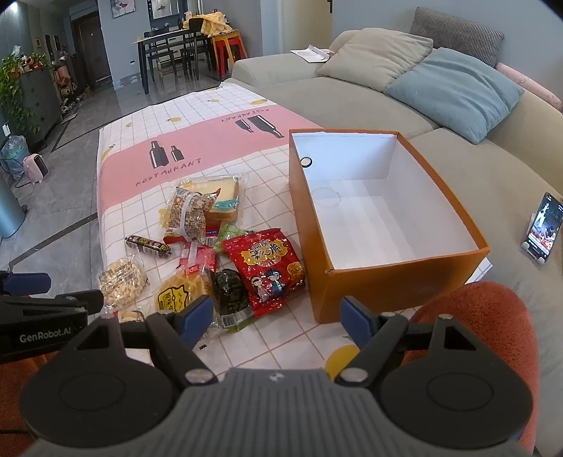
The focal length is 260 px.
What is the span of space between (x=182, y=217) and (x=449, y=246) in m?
0.391

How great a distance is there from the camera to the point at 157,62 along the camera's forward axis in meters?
3.289

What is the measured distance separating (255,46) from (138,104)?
56.19 inches

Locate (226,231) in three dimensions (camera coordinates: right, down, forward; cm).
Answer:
(-7.6, -0.9, 38.3)

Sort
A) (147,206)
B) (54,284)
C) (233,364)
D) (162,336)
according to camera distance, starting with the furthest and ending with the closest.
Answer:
(54,284)
(147,206)
(233,364)
(162,336)

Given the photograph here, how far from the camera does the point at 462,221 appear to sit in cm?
28.9

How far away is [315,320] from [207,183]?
308mm

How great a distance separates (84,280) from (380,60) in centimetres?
153.1

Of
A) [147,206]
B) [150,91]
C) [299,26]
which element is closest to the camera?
[147,206]

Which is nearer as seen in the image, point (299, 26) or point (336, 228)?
point (336, 228)

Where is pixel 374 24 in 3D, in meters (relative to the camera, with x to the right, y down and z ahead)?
(0.598, -1.313, 1.150)

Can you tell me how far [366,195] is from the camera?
18.70 inches

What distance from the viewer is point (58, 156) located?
1669 mm

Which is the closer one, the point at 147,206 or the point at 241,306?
the point at 241,306

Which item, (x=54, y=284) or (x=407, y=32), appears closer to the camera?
(x=54, y=284)

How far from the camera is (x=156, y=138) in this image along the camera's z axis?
0.692 m

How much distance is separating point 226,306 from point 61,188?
173.0cm

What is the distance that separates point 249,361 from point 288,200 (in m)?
0.287

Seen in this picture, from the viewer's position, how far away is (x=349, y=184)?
1.639 feet

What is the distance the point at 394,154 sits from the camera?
45.9 cm

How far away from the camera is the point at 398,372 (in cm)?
5.4

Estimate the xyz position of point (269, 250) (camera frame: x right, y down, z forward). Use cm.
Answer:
(-1.1, 1.7, 35.7)

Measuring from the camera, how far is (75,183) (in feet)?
4.315
